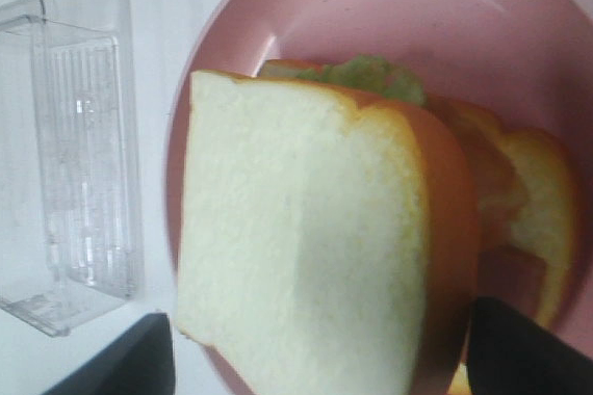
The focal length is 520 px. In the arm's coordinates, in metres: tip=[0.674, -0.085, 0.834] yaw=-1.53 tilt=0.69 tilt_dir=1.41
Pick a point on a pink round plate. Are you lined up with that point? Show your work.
Pink round plate: at (524, 49)
Going straight down, the gripper lands at: (311, 343)
Error right in the image ≈ 0.014 m
Error up in the image ≈ 0.069 m
Image right, in the arm's axes = (cos(yaw), sin(yaw)) = (cos(-1.53), sin(-1.53)) = (0.041, -0.999)
Image up, in the arm's axes = (-sin(yaw), cos(yaw)) = (0.999, 0.041)
Move = error right * image right + error up * image up = 0.014 * (0.041, -0.999) + 0.069 * (0.999, 0.041) = (0.070, -0.011) m
Goal = tip + move = (0.674, -0.085) + (0.070, -0.011) = (0.744, -0.096) m
Length of the move = sqrt(0.070^2 + (-0.011)^2) = 0.071 m
Lined up (within 0.02 m)? 0.071 >= 0.02, so no
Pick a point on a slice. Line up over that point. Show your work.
Slice: at (328, 253)
Going straight down, the gripper lands at: (311, 343)
Error right in the image ≈ 0.009 m
Error up in the image ≈ 0.026 m
Image right, in the arm's axes = (cos(yaw), sin(yaw)) = (cos(-1.53), sin(-1.53)) = (0.041, -0.999)
Image up, in the arm's axes = (-sin(yaw), cos(yaw)) = (0.999, 0.041)
Move = error right * image right + error up * image up = 0.009 * (0.041, -0.999) + 0.026 * (0.999, 0.041) = (0.026, -0.008) m
Goal = tip + move = (0.674, -0.085) + (0.026, -0.008) = (0.700, -0.093) m
Length of the move = sqrt(0.026^2 + (-0.008)^2) = 0.027 m
Lined up before the move (within 0.02 m)? 0.027 >= 0.02, so no
